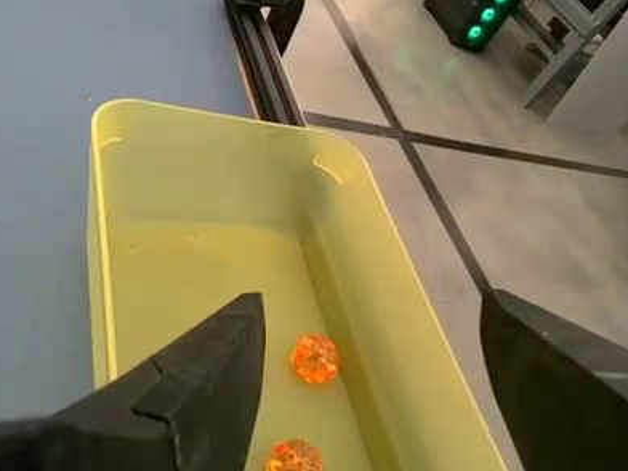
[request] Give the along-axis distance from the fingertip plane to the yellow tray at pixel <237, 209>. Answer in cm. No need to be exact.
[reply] 17 centimetres
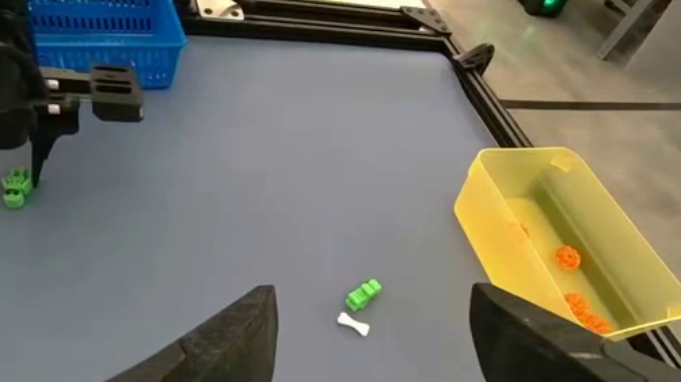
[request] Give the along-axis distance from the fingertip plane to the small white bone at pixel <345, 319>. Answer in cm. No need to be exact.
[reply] 20 centimetres
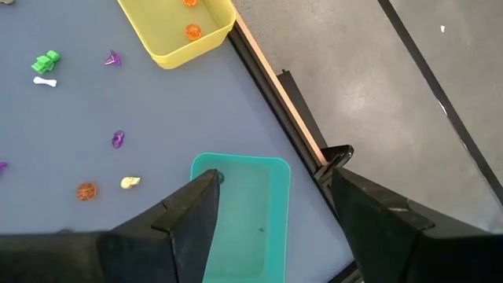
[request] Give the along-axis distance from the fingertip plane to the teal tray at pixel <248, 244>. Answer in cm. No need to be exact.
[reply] 20 centimetres
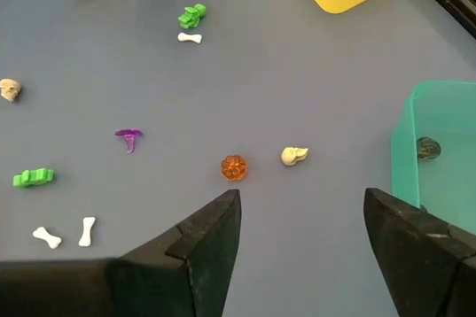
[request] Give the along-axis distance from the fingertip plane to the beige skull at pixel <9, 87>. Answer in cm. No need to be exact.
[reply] 20 centimetres
